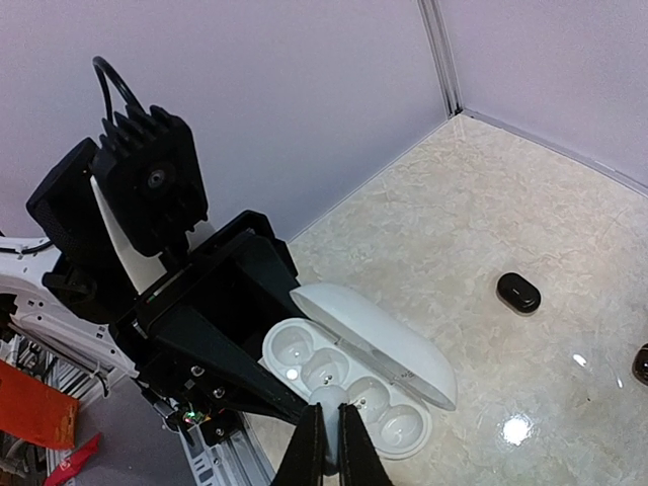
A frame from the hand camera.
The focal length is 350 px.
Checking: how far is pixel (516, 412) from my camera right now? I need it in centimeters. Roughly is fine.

32 centimeters.

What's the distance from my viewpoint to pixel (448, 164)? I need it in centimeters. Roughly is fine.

63 centimeters.

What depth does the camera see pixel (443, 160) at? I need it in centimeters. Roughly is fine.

64 centimeters.

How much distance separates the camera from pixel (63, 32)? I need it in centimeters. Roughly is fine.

33 centimeters.

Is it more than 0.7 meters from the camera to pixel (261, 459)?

No.

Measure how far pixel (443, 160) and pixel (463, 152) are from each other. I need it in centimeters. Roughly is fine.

4 centimeters.

